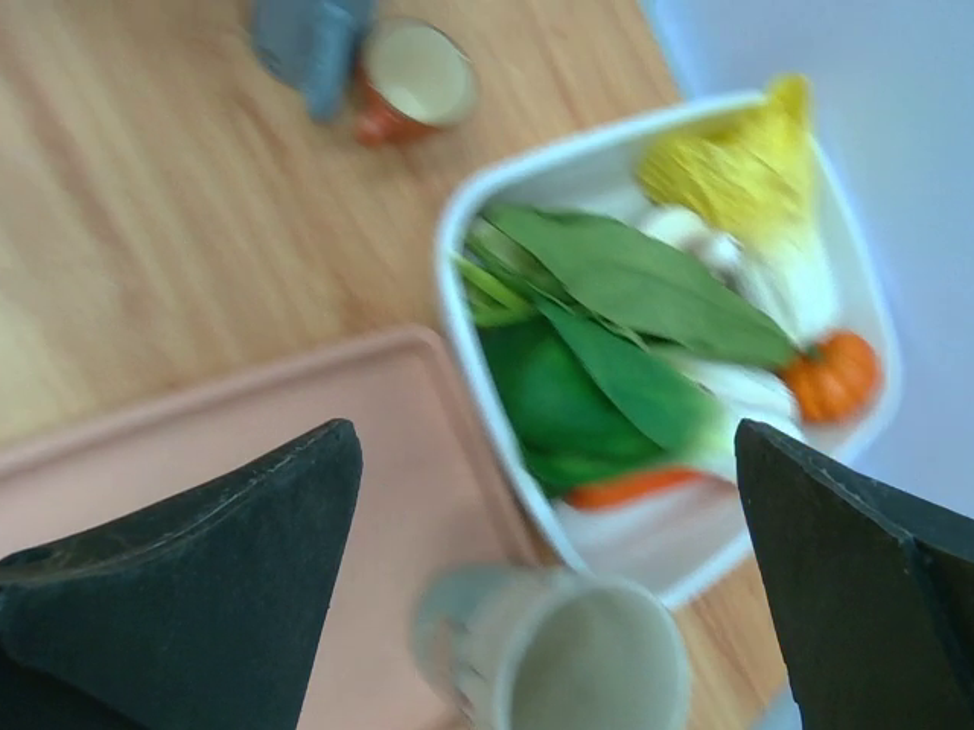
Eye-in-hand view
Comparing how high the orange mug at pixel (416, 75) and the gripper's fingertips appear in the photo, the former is higher.
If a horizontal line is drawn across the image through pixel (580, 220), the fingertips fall below it.
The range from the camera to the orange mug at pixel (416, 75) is 15 in.
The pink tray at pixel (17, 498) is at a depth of 11 in.
